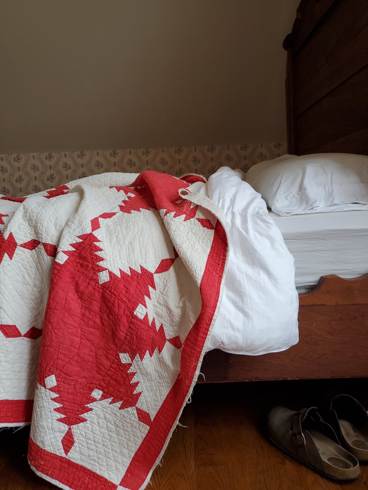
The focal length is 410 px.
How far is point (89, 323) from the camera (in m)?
1.086
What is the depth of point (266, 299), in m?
1.095
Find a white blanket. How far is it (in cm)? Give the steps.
Location: (253, 274)
Edges: (237, 171), (265, 353)
Span in the image = √((265 - 237)² + (353 - 171)²) = 184 px
Physical span ≈ 50.2 cm
Distance = focal length · physical span / span in the image = 410 · 50.2 / 184 = 111.9 cm
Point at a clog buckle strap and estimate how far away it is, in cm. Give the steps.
Location: (298, 427)
Edges: (296, 447), (304, 408)
Span in the image = √((304 - 296)² + (447 - 408)²) = 40 px
Physical span ≈ 12.1 cm
Distance = focal length · physical span / span in the image = 410 · 12.1 / 40 = 124.0 cm
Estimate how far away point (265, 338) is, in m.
1.091
